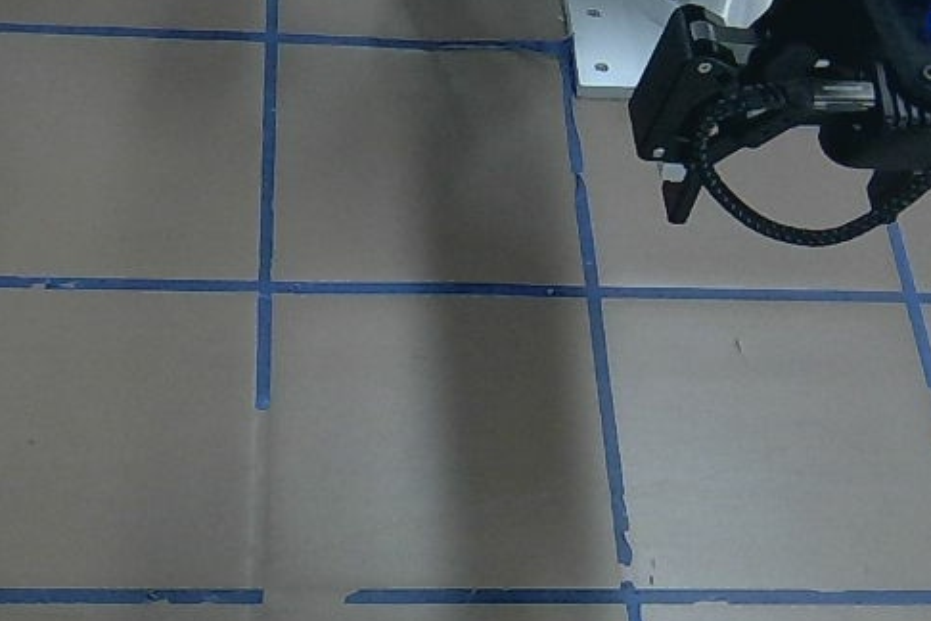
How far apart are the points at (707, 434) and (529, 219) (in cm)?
21.2
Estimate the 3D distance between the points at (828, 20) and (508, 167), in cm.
58.3
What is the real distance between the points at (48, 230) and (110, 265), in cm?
5.7
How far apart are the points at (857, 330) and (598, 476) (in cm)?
23.8
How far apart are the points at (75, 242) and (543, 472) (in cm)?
38.1
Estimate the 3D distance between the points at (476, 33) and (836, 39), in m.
0.664
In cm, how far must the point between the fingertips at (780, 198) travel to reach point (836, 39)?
12.5
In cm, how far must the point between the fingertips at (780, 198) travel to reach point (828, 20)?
12.9
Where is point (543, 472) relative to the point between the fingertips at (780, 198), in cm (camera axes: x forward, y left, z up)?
32.5, 6.0, -13.7
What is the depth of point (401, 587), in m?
0.861
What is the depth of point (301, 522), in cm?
87.7
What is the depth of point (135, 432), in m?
0.907
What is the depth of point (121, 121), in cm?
103.9
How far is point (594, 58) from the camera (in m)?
1.087
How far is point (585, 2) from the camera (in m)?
1.111
